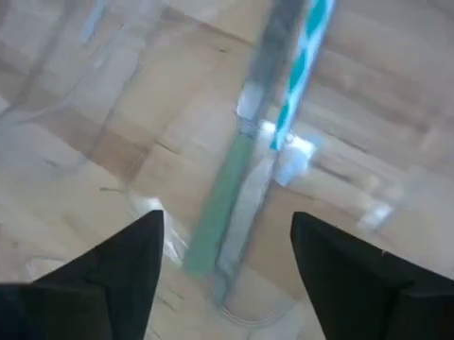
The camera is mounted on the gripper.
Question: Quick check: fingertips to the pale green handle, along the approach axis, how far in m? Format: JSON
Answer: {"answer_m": 0.084}

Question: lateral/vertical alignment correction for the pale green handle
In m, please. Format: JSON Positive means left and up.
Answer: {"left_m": 0.003, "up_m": -0.051}

